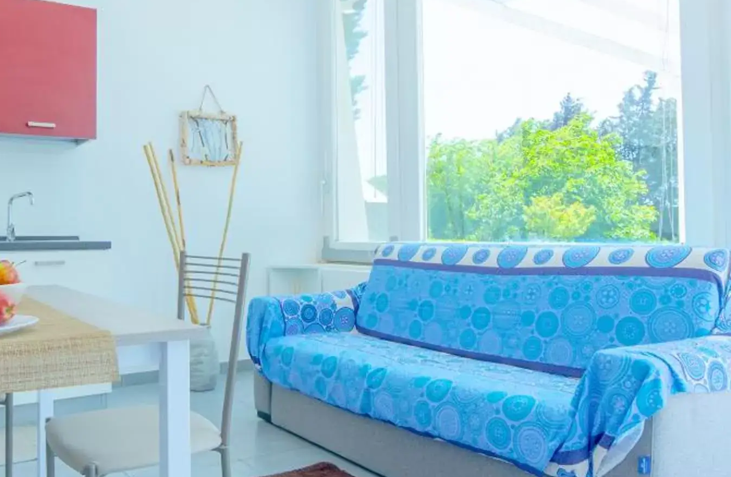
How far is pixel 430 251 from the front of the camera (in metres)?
3.29

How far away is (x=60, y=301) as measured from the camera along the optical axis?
5.06 ft

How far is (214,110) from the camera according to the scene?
424 centimetres

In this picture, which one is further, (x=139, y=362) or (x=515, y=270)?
(x=515, y=270)

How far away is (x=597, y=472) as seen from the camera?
72.9 inches

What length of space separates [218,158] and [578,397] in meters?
2.96

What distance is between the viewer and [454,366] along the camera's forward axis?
2.62m

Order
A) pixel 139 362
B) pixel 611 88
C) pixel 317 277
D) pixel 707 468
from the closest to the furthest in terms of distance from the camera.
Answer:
pixel 139 362, pixel 707 468, pixel 611 88, pixel 317 277

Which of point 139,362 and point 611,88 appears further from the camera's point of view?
point 611,88

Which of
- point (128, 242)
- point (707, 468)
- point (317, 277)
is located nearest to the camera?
point (707, 468)

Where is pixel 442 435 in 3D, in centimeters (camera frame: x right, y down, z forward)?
(23, 66, 221)

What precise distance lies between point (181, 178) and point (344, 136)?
1.25 meters

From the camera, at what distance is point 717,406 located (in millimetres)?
1946

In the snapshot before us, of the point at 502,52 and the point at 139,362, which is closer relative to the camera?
the point at 139,362

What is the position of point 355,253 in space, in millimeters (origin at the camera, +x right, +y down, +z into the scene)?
(-117, 110, 4464)

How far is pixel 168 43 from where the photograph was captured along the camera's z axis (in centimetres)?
402

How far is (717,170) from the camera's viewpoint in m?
2.87

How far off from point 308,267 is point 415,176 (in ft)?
3.05

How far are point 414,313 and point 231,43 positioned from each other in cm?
237

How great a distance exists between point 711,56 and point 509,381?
156 centimetres

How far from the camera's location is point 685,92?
2.95 m

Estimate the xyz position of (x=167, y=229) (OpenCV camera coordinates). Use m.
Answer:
(-1.28, -0.05, 3.93)

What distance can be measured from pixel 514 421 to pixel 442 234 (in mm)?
2031
